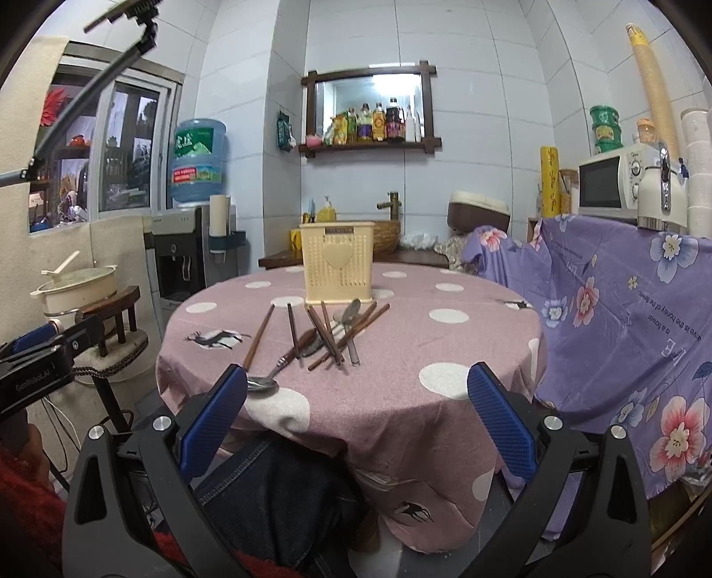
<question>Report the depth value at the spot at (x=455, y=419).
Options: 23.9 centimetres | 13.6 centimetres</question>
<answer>23.9 centimetres</answer>
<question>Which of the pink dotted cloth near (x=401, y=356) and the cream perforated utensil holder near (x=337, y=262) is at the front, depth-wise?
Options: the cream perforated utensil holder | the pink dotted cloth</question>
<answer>the pink dotted cloth</answer>
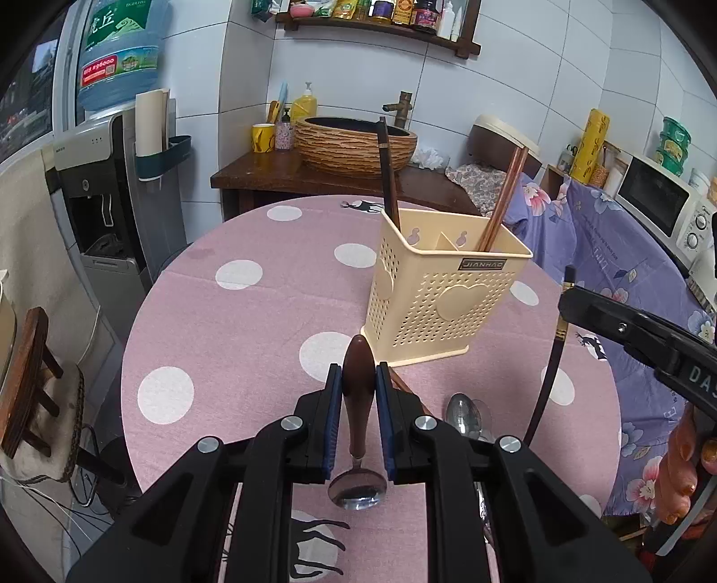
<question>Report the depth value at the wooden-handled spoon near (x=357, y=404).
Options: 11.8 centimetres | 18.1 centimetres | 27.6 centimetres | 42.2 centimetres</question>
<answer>11.8 centimetres</answer>
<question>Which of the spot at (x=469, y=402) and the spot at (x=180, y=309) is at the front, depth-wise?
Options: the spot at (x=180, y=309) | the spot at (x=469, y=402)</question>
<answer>the spot at (x=469, y=402)</answer>
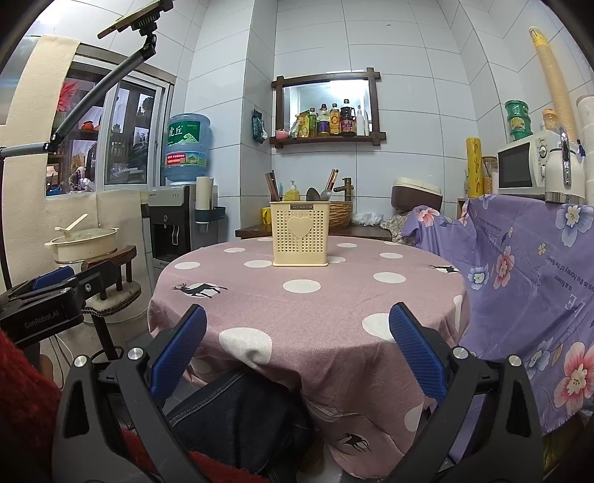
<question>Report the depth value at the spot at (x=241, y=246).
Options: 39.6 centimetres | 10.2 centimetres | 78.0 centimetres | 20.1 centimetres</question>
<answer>78.0 centimetres</answer>
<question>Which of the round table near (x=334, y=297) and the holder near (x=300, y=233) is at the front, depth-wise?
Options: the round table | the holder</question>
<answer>the round table</answer>
